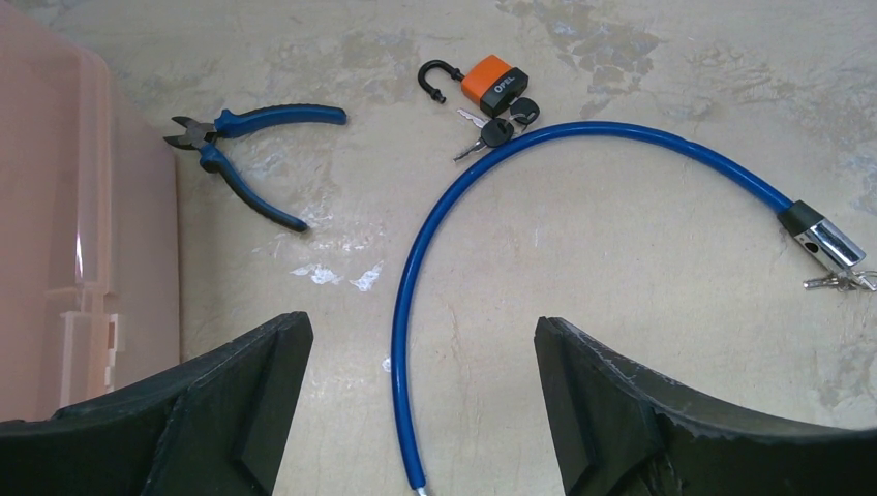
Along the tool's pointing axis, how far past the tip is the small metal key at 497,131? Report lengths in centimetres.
24.6
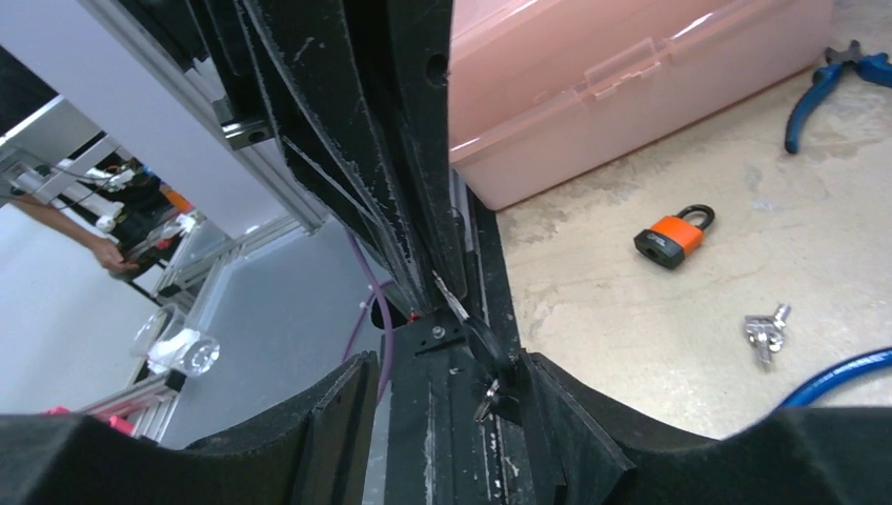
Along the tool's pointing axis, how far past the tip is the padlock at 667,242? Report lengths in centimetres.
22.5
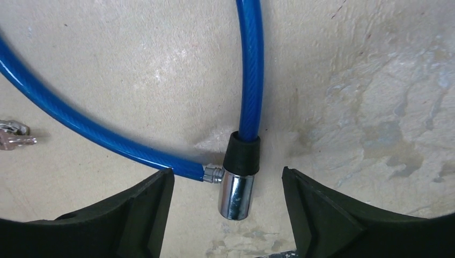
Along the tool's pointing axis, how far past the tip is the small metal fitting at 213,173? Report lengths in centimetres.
1.9
